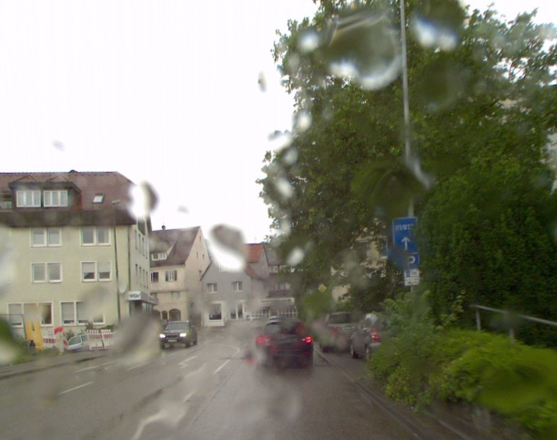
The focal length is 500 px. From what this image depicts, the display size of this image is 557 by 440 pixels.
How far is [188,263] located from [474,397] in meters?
69.8

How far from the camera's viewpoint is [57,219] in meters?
38.3

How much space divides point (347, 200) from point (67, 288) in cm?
2939

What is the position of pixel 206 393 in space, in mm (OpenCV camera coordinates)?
(-1485, 3468, 9691)

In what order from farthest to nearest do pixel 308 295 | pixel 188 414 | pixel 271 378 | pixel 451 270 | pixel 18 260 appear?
1. pixel 18 260
2. pixel 308 295
3. pixel 271 378
4. pixel 451 270
5. pixel 188 414

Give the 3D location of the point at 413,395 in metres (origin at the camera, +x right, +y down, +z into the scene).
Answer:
(2.13, 2.73, 7.62)

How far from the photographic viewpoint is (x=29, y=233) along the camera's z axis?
37994 mm

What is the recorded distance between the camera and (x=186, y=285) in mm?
71888

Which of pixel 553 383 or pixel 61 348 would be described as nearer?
pixel 553 383

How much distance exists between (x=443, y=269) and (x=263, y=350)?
20.5 feet

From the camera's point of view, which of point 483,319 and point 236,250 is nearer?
point 483,319

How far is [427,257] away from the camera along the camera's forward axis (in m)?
10.4

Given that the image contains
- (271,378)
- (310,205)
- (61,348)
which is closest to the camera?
(271,378)

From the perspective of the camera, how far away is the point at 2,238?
3835cm

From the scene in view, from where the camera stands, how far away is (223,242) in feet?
233

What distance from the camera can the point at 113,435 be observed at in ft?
20.3

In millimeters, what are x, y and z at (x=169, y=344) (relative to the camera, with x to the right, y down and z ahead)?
(-6730, 7480, 29553)

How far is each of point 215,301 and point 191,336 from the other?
41786 millimetres

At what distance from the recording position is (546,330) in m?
8.90

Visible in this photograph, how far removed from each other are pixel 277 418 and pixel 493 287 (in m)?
4.44

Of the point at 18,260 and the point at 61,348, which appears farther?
the point at 18,260

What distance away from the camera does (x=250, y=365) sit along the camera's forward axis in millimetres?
14239

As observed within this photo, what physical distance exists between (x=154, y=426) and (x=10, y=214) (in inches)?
1441
